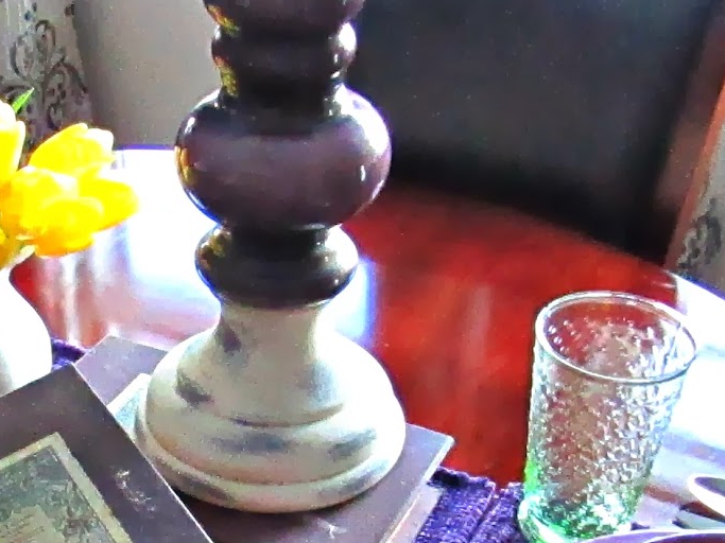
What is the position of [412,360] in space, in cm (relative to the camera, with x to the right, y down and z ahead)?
(4, 7, 88)

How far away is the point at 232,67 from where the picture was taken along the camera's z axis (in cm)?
60

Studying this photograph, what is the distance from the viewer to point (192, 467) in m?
0.64

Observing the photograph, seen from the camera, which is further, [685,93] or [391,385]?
[685,93]

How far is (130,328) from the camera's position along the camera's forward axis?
89cm

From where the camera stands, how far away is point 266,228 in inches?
24.0

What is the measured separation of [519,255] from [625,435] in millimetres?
383

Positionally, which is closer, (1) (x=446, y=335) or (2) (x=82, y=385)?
(2) (x=82, y=385)

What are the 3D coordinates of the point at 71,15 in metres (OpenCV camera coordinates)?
(-0.48, -0.43, 1.96)

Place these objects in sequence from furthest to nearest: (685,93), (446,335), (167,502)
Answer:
(685,93)
(446,335)
(167,502)

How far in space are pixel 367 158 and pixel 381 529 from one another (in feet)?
0.64

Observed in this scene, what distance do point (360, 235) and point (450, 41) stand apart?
264 millimetres

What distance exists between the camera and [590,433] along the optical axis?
680 millimetres

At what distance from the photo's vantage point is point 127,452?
1.94 ft

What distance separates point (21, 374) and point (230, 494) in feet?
0.49

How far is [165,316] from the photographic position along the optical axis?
0.92 metres

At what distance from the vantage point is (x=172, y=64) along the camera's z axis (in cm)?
203

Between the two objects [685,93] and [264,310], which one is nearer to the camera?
[264,310]

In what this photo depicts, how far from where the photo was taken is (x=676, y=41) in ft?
3.70

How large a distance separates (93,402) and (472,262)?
487 mm

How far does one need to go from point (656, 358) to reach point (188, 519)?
0.34 metres

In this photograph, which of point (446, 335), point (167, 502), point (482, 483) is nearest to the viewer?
point (167, 502)

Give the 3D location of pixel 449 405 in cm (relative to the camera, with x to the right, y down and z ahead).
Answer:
(6, 9, 83)
